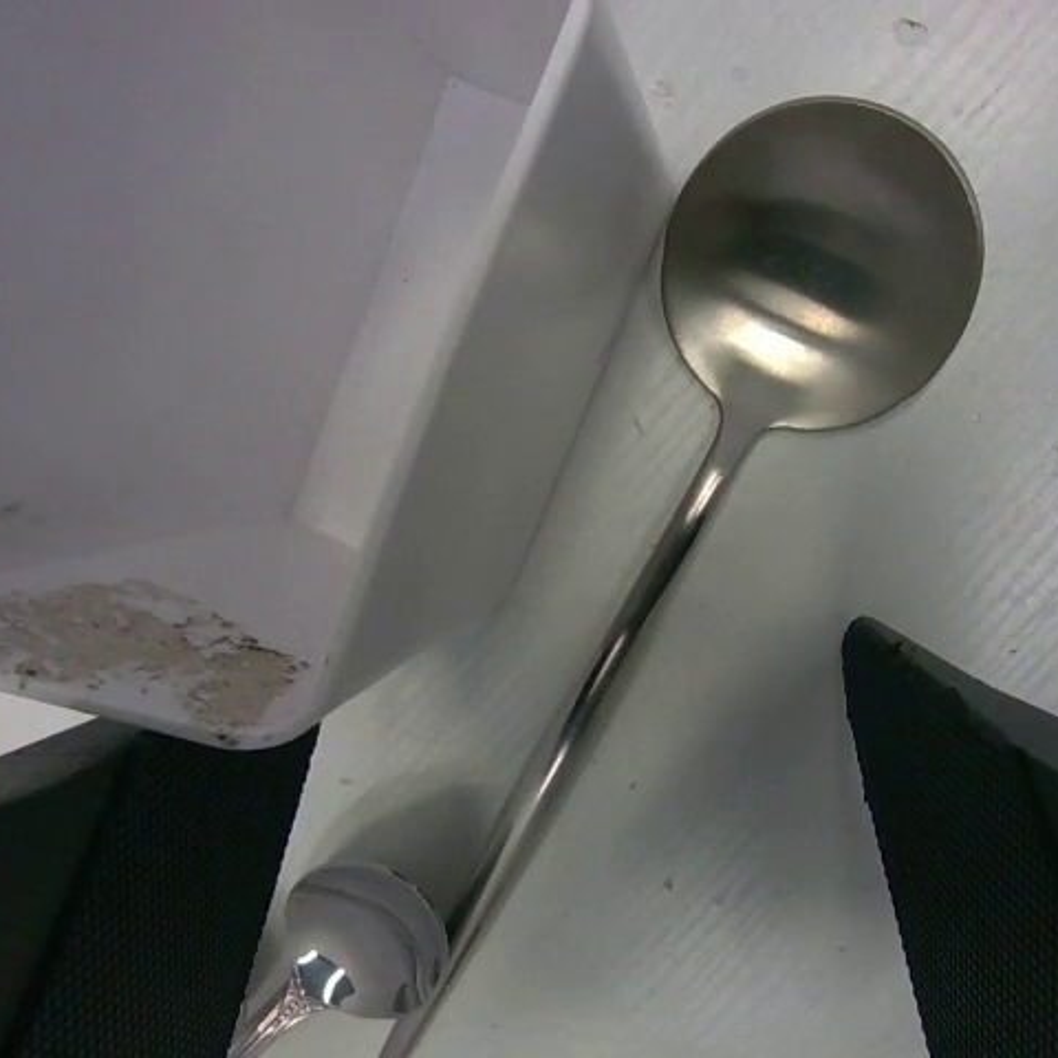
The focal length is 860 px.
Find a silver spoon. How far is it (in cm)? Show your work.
Position in the image: (369, 946)
Opposite edges: (289, 955), (416, 1004)
Apparent size = sqrt((416 - 289)^2 + (1004 - 955)^2) = 136 px
Real size ≈ 2.7 cm
Depth = focal length * real size / apparent size = 860 * 2.7 / 136 = 17.1 cm
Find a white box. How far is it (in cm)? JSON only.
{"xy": [270, 274], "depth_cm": 13.1}
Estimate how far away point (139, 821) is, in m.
0.088
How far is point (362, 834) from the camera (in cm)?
17.7
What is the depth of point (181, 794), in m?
0.096
